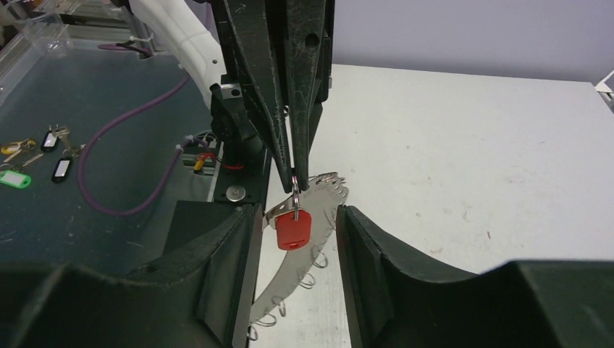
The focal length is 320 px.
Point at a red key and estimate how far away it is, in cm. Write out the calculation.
Pixel: (292, 230)
Endpoints: (276, 232), (310, 229)
Span in pixels = √((310 - 276)² + (232 - 229)²) = 34 px
Real span ≈ 2.1 cm
Depth = focal length · real span / span in pixels = 320 · 2.1 / 34 = 19.8 cm
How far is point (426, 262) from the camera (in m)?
0.079
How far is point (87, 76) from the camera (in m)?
0.626
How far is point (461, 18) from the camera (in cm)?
62.2
